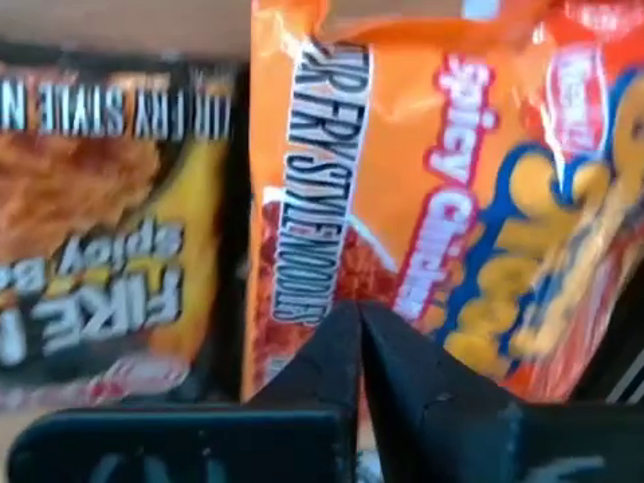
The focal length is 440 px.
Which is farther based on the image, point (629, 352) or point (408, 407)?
point (629, 352)

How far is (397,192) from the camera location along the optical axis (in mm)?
105

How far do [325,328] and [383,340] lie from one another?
0.039 feet

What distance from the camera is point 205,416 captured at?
36 mm

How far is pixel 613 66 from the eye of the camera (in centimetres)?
9.6

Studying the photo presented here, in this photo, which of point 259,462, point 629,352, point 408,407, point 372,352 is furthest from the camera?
point 629,352

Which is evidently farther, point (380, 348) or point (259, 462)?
point (380, 348)

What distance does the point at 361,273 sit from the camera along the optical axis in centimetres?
11.5

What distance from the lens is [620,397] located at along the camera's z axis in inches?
8.55

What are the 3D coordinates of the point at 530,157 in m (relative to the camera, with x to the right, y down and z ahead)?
(0.050, -0.020, 0.104)

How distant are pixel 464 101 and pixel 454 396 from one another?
66 millimetres

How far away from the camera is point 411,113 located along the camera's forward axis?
0.097 m

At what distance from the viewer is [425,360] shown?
2.81 inches

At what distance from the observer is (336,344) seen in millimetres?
78

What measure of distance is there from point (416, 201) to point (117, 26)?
8.3 centimetres

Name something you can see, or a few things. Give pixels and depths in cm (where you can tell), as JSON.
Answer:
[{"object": "dark packet", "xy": [48, 222]}, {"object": "red packet", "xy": [476, 189], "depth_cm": 10.7}]

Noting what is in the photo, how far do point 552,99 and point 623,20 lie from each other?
0.071 feet

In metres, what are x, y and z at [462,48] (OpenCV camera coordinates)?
(0.031, -0.043, 0.096)
